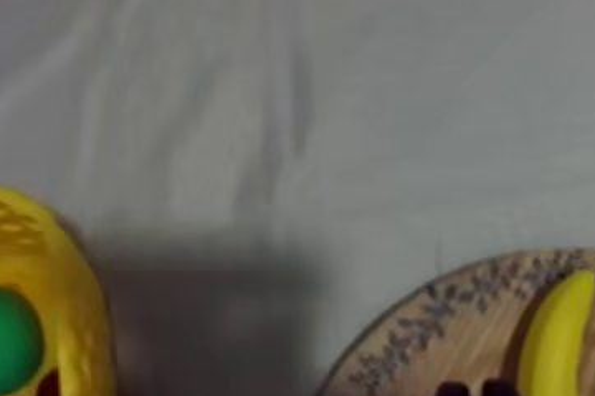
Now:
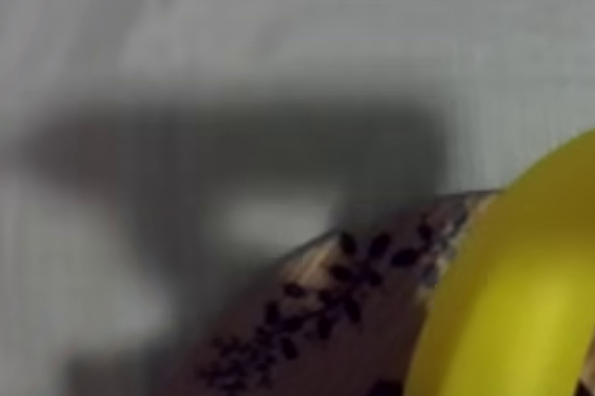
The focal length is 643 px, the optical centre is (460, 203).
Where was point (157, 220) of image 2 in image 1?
[310, 292]
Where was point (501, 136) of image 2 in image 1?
[509, 221]
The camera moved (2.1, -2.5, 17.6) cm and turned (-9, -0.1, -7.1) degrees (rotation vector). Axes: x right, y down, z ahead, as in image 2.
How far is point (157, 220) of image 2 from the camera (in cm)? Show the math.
Match in image 1: (310, 292)
Lens distortion: too large to triangulate
Depth by eye: about 23.3 cm
